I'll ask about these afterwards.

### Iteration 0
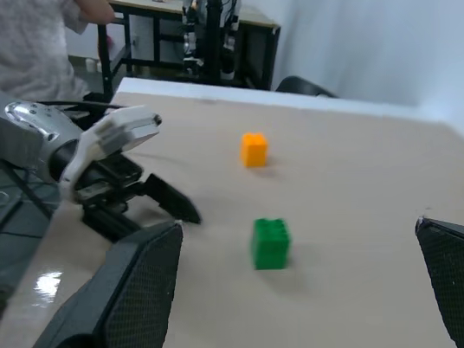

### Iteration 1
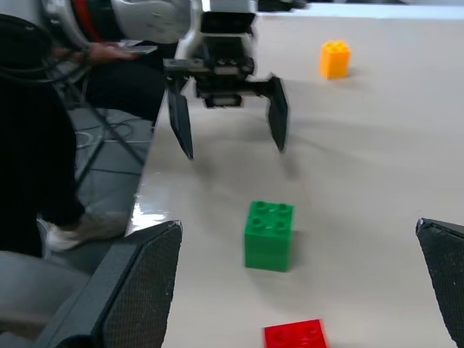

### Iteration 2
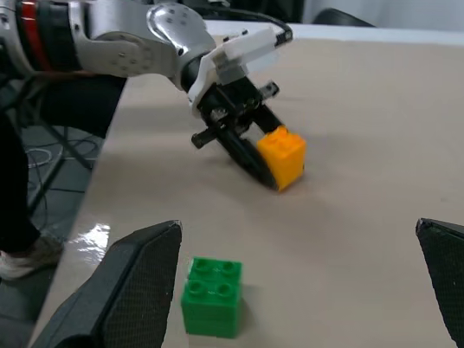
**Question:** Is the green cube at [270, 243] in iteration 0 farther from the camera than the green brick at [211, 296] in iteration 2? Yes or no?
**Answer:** yes

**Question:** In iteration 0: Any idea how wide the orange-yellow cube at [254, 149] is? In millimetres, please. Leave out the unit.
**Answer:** 36

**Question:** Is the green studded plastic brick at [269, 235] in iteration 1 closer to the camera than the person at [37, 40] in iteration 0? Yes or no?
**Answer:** yes

